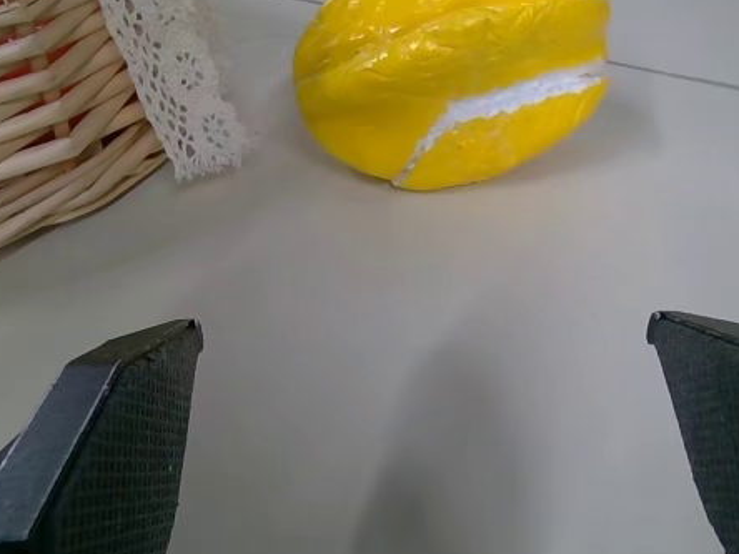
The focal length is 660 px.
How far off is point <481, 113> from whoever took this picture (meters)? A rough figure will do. 0.18 meters
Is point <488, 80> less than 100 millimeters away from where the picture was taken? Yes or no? no
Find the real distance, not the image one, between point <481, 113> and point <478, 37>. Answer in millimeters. 21 millimeters
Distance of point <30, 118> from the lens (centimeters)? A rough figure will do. 17 centimeters
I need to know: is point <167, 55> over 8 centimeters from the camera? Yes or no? yes
